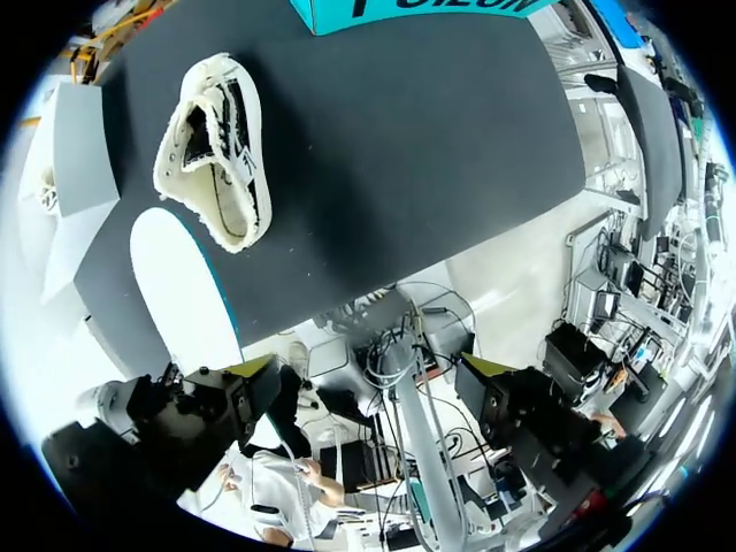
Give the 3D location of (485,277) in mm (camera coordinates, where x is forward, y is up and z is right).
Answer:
(1252, -23, 654)

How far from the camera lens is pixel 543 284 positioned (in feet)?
4.436

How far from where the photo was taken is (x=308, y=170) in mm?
273

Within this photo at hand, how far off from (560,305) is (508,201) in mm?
1779

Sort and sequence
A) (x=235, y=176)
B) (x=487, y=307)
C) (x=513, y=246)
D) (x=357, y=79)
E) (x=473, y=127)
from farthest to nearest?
(x=487, y=307), (x=513, y=246), (x=473, y=127), (x=357, y=79), (x=235, y=176)

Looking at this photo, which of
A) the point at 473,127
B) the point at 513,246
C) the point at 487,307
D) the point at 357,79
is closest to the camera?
the point at 357,79

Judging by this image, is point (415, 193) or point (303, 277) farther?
point (303, 277)

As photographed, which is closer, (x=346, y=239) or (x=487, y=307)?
(x=346, y=239)

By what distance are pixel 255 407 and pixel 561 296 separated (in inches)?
80.64

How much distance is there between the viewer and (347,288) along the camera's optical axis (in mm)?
345

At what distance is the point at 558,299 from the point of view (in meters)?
1.441

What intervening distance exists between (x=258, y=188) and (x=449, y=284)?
104.5 cm

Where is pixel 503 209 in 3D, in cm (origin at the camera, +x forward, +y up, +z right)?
(32.6, 9.9, 20.7)

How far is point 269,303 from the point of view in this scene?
339 millimetres

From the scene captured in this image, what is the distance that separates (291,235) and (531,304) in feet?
5.501

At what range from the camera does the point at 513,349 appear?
158.0 cm

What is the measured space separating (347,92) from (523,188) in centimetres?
29.8

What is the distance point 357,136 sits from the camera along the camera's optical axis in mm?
263

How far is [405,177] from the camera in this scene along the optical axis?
0.292 metres

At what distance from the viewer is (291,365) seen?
1.300 meters

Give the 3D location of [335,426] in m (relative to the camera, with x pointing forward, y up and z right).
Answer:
(1.660, -1.228, -0.276)

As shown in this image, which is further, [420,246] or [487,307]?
[487,307]

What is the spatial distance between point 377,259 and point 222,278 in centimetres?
23.2
